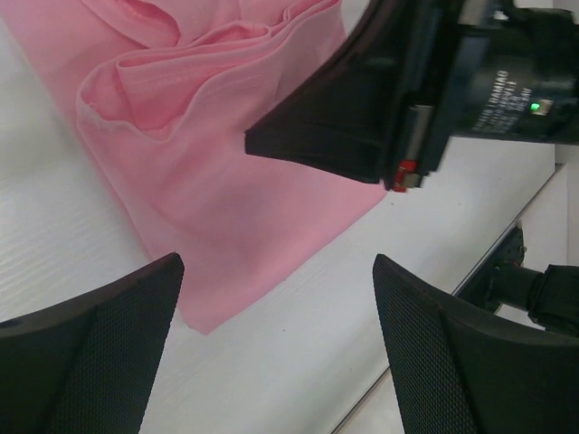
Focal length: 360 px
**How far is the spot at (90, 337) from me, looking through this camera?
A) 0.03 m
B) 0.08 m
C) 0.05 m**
B

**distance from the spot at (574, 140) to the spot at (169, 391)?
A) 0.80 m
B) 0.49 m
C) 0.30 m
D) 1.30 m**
C

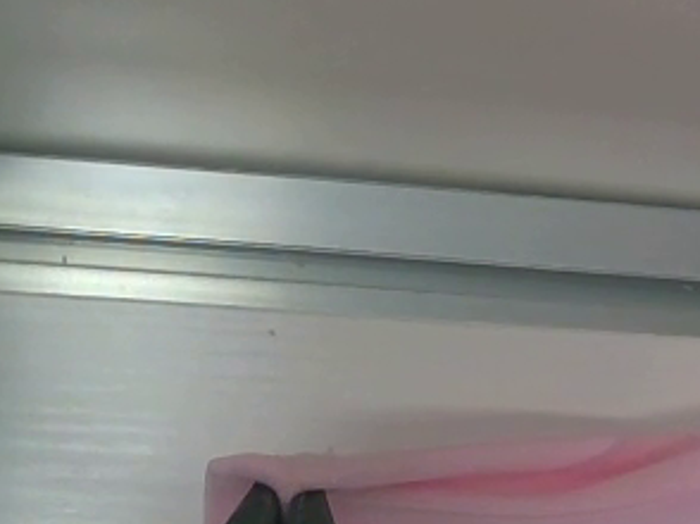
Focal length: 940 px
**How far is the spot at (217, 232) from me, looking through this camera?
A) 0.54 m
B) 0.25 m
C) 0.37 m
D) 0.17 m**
B

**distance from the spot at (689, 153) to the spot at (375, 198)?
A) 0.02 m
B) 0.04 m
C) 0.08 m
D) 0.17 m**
C

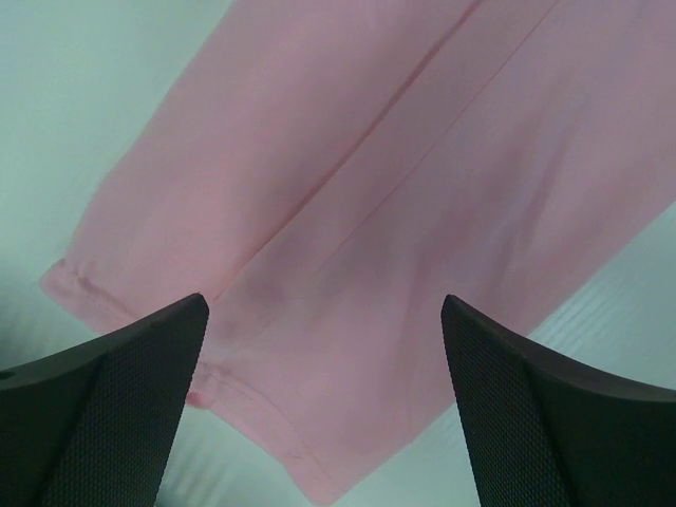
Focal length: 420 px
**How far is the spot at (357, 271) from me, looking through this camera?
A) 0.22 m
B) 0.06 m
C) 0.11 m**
A

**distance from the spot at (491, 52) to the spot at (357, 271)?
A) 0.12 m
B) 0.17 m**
A

